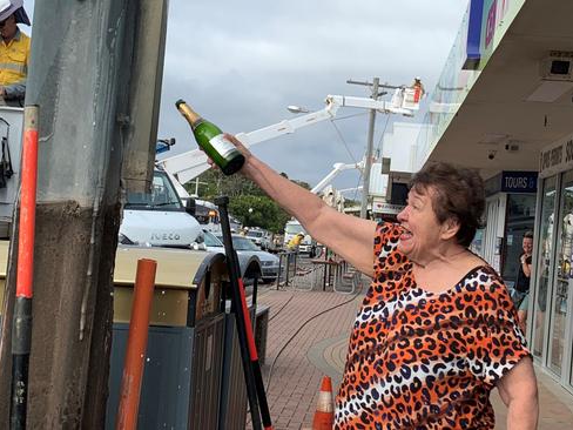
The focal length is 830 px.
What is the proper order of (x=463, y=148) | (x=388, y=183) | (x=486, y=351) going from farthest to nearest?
(x=388, y=183) → (x=463, y=148) → (x=486, y=351)

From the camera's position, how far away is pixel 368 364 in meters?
2.56

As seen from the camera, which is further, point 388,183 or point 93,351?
point 388,183

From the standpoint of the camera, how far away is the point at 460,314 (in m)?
2.47

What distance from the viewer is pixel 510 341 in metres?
2.46

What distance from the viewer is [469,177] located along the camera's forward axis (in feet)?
8.76

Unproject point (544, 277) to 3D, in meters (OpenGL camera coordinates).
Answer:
(3.37, -0.82, -11.01)

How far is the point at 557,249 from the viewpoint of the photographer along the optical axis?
10.3m

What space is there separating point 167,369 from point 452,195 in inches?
52.0

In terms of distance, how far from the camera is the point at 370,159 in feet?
115

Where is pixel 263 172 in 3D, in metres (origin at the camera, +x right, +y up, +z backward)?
(-0.08, 0.15, -2.97)

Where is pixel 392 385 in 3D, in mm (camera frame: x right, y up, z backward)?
(315, -507, -2483)

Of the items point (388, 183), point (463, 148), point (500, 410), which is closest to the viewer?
point (500, 410)

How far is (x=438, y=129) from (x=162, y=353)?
30.9 feet

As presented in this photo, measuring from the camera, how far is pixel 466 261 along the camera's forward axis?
264 cm

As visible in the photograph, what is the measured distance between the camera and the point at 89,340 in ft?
8.62

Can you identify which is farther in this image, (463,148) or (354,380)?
(463,148)

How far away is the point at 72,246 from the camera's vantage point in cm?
259

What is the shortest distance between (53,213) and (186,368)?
920 millimetres

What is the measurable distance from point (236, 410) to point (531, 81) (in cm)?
451

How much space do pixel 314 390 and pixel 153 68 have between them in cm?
621

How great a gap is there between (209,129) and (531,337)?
949cm

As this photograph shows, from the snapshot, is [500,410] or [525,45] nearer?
[525,45]
